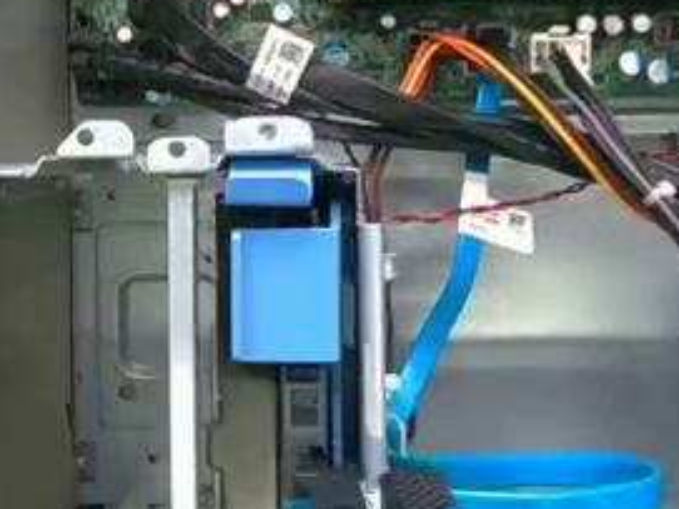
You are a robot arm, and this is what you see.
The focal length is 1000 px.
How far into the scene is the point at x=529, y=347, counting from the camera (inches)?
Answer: 14 inches
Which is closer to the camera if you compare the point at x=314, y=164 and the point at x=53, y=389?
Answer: the point at x=314, y=164
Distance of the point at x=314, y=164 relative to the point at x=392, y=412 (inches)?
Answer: 4 inches
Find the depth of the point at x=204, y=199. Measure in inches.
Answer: 8 inches
